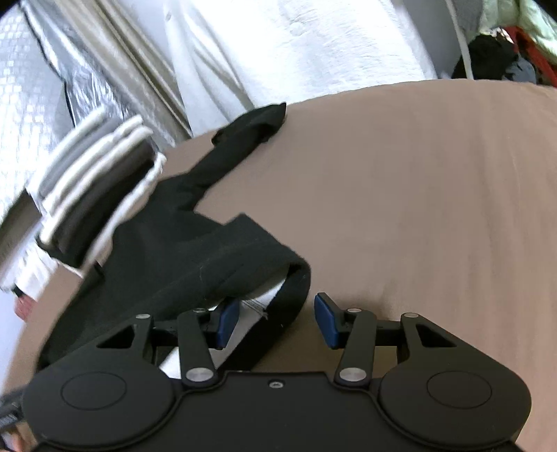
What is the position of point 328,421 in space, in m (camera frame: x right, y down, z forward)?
(0.011, 0.036, 0.043)

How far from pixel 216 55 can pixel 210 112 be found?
23.7cm

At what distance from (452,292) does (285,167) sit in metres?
0.225

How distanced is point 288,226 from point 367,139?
0.439 feet

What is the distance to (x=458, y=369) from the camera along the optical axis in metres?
0.053

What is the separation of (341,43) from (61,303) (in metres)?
0.885

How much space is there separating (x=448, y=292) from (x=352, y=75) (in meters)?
0.589

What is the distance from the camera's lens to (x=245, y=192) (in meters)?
0.299

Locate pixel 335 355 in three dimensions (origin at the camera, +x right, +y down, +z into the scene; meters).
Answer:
(0.035, 0.065, 0.139)

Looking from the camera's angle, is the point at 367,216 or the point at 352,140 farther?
the point at 352,140

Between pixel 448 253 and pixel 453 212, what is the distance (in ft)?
0.114

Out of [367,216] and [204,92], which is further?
[204,92]

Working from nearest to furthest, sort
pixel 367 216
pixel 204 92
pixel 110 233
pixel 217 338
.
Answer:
pixel 217 338, pixel 367 216, pixel 110 233, pixel 204 92

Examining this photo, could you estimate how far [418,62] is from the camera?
1.386ft

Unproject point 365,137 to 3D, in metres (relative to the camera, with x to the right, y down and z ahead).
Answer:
(0.098, -0.115, 0.253)

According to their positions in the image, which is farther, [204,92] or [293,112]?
[204,92]

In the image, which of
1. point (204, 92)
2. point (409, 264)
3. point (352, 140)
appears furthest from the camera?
point (204, 92)

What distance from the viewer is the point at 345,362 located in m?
0.063

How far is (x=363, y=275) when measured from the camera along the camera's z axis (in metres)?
0.159

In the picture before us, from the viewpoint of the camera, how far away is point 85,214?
447 millimetres

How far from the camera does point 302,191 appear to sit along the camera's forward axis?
9.73 inches

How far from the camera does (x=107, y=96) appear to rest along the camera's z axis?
2.983 feet

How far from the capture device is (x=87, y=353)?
0.183ft
